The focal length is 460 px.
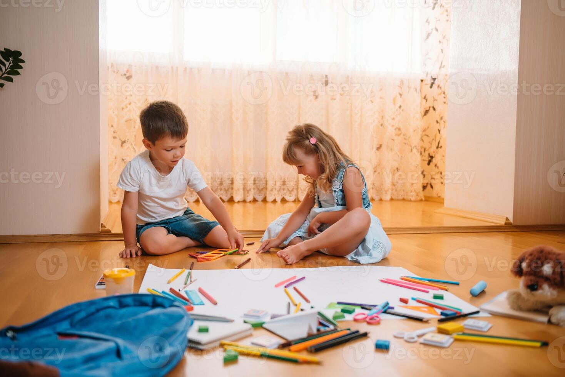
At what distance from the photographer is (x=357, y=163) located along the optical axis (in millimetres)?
3176

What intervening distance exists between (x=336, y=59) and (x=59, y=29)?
5.77ft

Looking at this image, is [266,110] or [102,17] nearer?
[102,17]

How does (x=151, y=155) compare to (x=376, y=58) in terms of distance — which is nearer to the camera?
(x=151, y=155)

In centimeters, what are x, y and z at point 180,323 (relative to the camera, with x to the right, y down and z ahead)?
(-17, 23, 77)

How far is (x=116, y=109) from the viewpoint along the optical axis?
2.76m

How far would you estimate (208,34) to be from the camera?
2826 mm

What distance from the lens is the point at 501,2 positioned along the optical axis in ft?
7.47

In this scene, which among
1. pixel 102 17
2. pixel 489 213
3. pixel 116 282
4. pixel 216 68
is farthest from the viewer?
pixel 216 68

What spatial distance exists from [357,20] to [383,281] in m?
2.27

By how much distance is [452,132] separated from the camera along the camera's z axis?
8.68 ft

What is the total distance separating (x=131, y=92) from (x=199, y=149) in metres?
0.52

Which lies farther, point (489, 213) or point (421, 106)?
point (421, 106)

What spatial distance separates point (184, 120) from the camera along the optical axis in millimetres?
1568

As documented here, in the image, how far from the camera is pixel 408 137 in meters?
3.27

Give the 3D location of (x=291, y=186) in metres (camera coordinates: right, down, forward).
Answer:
(0.06, -0.01, 3.08)

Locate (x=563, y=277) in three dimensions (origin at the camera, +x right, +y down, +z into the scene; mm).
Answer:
(553, 174, 899)

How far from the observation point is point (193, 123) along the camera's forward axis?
2.85m

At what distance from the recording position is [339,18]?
3000 millimetres

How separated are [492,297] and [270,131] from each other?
2.06 m

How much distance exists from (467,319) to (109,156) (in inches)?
94.0

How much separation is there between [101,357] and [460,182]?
90.9 inches

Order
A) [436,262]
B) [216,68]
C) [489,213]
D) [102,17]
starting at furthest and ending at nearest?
1. [216,68]
2. [489,213]
3. [102,17]
4. [436,262]
